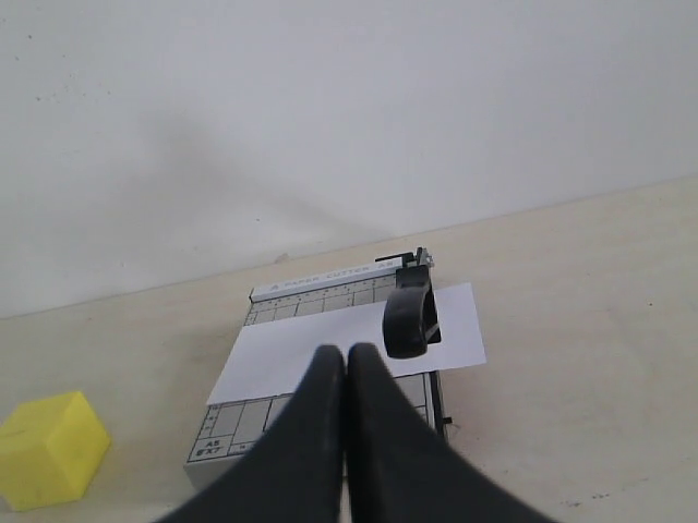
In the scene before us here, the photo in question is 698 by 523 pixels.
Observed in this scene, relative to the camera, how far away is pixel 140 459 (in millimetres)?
448

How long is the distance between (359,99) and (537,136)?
205 millimetres

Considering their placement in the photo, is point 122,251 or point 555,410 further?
point 122,251

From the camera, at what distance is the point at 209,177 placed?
661 mm

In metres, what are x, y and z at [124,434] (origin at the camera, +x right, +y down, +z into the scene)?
(-0.198, 0.174, 0.482)

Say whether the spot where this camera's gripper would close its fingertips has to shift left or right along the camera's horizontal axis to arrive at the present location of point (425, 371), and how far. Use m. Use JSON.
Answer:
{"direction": "right", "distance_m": 0.057}

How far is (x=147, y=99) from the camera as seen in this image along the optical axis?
622 millimetres

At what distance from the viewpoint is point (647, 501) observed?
0.994ft

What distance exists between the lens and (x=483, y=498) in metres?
0.064

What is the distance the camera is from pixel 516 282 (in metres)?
0.526

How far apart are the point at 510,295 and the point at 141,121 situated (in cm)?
45.8

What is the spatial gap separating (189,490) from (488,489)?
0.395 meters

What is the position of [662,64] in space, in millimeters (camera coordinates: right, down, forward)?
(328, -181, 566)

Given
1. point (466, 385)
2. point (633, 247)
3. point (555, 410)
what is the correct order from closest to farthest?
point (555, 410) < point (466, 385) < point (633, 247)

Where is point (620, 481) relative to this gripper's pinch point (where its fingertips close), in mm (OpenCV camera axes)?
(160, 111, 198)

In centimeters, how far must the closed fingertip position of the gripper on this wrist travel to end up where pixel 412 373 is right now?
28.4

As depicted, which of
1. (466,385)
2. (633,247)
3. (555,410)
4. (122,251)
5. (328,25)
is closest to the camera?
(555,410)

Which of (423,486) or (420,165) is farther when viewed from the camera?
(420,165)

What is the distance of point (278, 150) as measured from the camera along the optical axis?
2.097ft

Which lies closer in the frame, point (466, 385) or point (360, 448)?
point (360, 448)

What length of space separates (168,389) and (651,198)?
0.548 metres

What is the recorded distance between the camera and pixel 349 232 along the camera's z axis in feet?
2.241

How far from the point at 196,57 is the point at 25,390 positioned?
16.23 inches

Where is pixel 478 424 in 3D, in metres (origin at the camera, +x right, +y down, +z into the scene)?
(0.093, 0.133, 0.384)

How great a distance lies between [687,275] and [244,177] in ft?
1.549

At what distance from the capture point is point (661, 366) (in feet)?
1.265

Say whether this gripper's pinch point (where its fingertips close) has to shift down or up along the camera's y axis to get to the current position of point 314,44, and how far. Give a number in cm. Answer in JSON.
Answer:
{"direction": "up", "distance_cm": 24.1}
